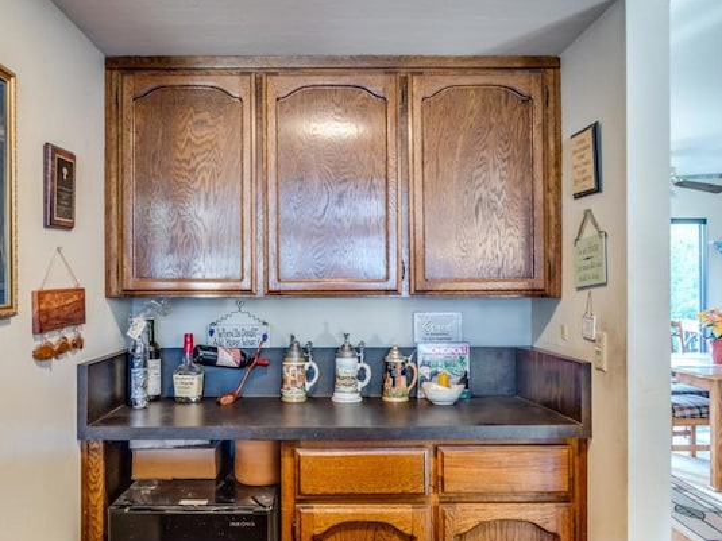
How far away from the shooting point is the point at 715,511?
127 inches

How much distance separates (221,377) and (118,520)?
683mm

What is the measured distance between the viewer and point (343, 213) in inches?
83.3

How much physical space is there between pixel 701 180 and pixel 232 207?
4.72 metres

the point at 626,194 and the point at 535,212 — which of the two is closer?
the point at 626,194

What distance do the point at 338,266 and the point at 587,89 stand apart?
3.50ft

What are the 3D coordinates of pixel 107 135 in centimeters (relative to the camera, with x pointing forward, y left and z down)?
(209, 94, -50)

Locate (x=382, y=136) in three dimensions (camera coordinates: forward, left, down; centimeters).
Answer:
(212, -8, -50)

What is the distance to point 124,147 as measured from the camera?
2095 millimetres

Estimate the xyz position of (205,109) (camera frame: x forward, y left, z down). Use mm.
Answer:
(2106, 579, -599)

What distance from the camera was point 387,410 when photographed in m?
2.07

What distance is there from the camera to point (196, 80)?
2110 millimetres

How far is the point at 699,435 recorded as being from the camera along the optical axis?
4.81 m

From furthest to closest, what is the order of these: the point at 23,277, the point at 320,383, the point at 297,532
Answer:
the point at 320,383 → the point at 297,532 → the point at 23,277

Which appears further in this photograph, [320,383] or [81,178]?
[320,383]

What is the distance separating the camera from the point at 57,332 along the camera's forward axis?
170cm

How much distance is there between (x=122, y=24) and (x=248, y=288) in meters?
0.97

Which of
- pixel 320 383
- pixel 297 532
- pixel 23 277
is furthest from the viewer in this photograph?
pixel 320 383

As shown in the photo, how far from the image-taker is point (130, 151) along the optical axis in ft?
6.89

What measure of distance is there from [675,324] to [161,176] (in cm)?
492

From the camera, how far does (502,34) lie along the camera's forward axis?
1930 millimetres

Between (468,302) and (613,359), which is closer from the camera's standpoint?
(613,359)

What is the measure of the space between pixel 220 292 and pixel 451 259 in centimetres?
88
